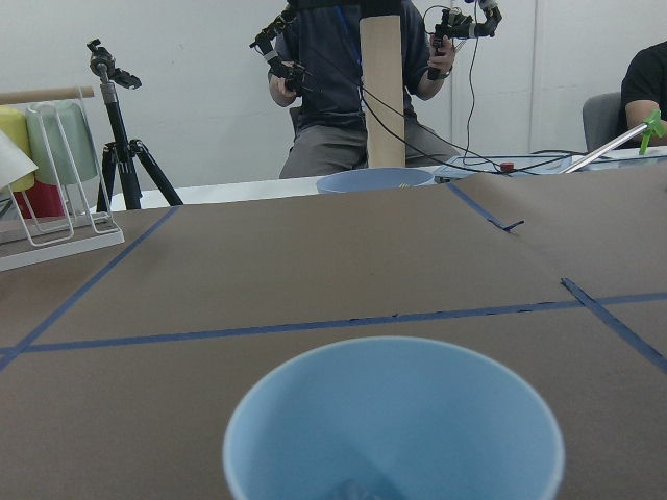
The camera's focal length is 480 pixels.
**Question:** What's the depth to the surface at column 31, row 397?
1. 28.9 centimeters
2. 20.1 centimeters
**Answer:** 1.

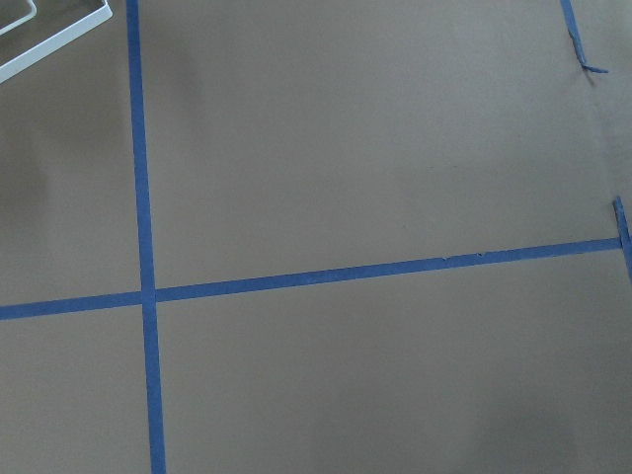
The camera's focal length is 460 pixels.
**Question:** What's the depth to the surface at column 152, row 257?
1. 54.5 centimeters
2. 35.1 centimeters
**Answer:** 2.

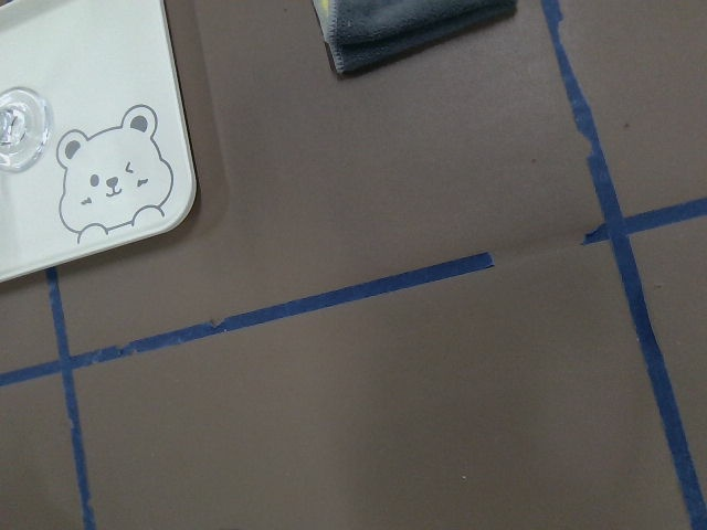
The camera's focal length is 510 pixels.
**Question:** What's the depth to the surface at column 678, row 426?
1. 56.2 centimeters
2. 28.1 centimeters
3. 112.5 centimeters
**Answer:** 2.

